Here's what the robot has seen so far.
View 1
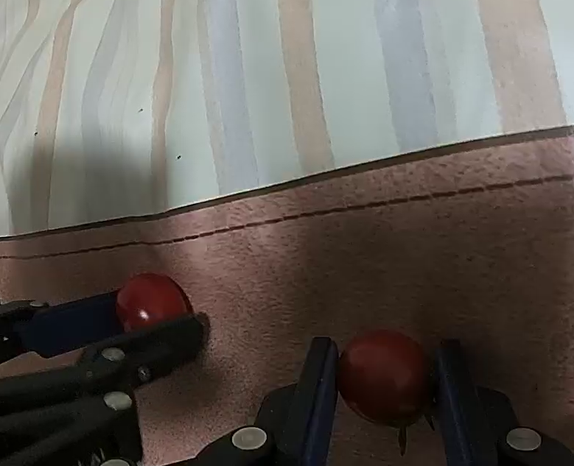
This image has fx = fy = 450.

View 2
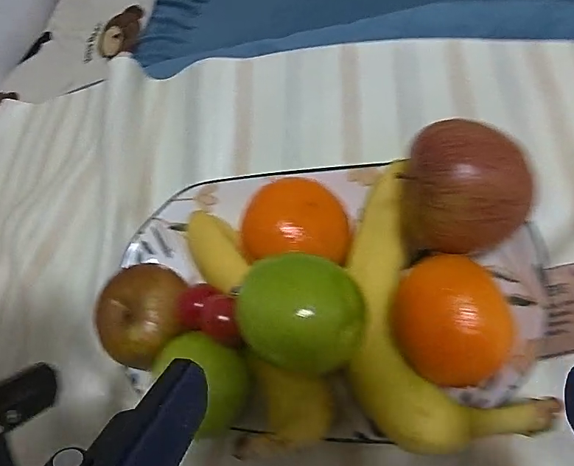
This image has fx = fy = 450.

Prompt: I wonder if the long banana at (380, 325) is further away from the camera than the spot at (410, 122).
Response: no

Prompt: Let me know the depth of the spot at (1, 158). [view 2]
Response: approx. 0.407 m

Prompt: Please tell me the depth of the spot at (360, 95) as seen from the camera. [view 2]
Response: approx. 0.297 m

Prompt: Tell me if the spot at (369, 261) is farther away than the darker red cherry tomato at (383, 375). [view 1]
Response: yes

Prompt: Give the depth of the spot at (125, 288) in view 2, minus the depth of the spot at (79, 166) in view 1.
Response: 0.044 m

